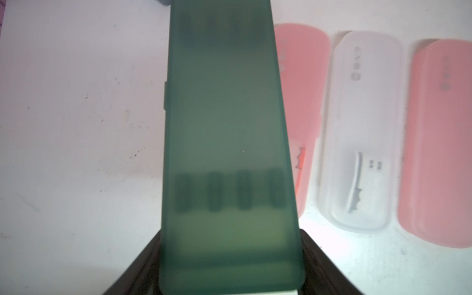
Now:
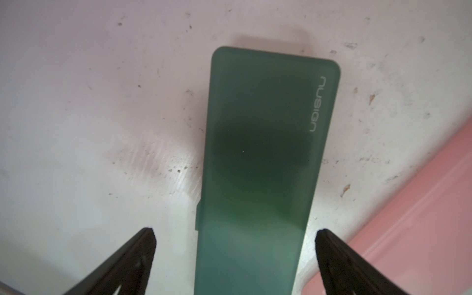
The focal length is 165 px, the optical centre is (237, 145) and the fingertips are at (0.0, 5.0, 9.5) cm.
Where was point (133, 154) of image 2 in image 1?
[111, 162]
